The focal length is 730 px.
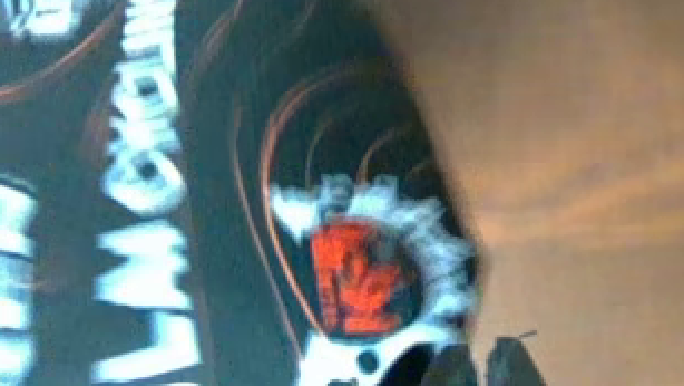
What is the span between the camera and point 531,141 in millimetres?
360

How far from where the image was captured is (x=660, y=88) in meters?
0.350

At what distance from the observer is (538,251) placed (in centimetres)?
35.6

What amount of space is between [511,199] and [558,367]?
0.280 feet

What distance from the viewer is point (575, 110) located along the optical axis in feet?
1.172

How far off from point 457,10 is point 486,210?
106mm

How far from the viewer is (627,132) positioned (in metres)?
0.352

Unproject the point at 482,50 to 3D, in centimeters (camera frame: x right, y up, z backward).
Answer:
(7.3, 7.4, -36.7)

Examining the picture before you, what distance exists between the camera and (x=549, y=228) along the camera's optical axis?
0.356 m

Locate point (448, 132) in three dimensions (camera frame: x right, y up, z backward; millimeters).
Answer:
(56, 31, -368)

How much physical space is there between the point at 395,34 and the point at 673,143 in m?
0.155

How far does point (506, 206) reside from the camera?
0.360 metres

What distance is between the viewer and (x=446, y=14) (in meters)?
0.372

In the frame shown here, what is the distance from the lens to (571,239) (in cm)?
35.3

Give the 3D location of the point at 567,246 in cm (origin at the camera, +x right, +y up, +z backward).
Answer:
(11.3, -2.7, -35.4)
